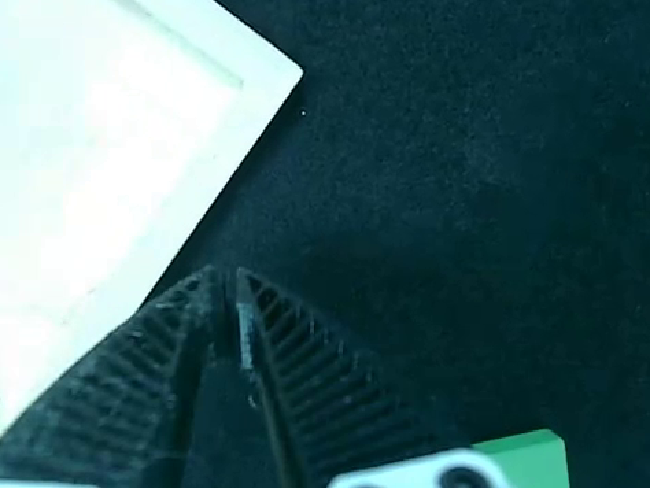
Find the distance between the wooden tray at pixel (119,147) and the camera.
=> 0.153 metres.
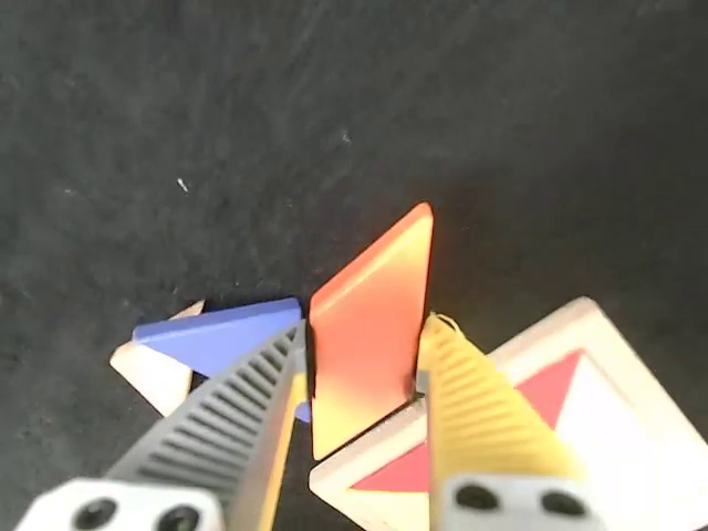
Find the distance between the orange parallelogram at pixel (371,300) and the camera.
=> 0.136 metres.
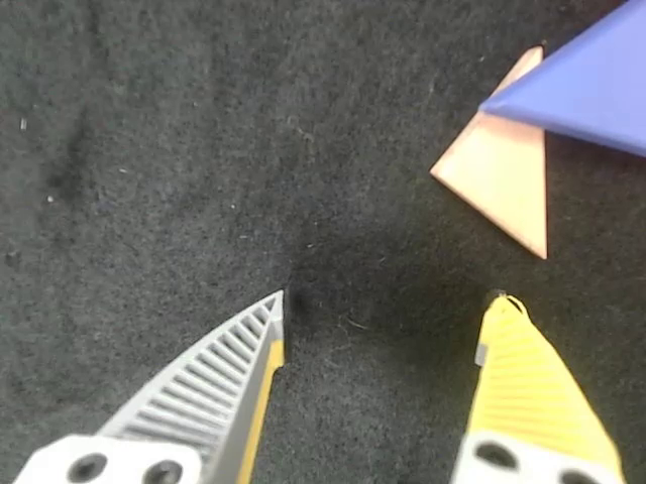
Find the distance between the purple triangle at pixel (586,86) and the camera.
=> 0.100 metres.
